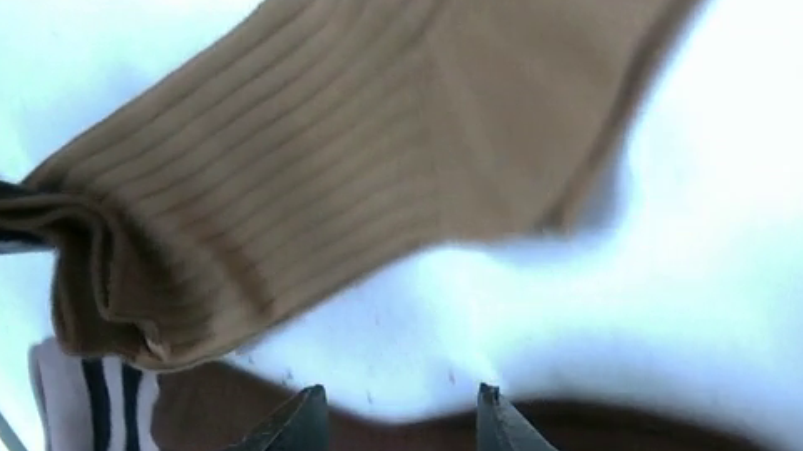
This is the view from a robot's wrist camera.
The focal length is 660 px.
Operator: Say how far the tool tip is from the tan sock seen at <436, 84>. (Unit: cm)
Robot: 7.6 cm
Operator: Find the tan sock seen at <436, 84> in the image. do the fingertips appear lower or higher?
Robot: lower
